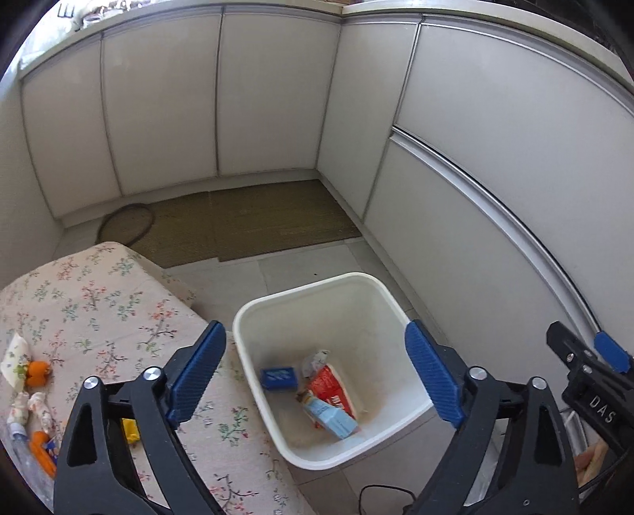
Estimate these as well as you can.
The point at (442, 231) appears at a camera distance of 46.8 centimeters.
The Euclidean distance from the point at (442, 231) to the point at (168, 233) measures 80.7 centimeters.
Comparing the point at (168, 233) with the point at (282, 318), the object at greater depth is the point at (168, 233).
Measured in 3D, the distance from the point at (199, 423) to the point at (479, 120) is 60.1 centimeters.
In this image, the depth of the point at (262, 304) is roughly 30.7 centimeters.
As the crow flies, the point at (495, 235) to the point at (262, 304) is 40.3 centimeters.
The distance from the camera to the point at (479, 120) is 31.4 centimeters.
